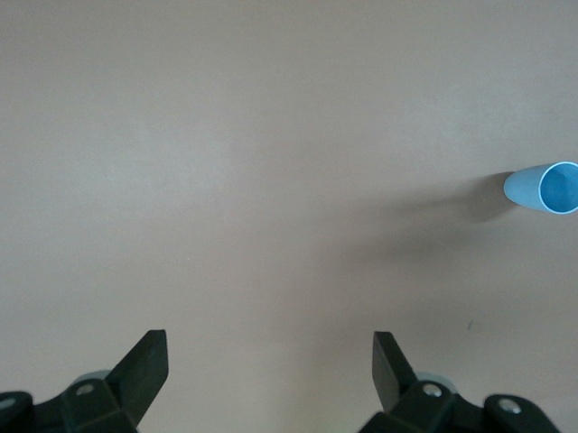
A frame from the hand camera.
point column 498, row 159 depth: 0.614 m
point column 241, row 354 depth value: 0.642 m
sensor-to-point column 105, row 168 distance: 0.598 m
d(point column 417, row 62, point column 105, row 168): 0.564 m
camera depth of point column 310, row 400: 0.656 m
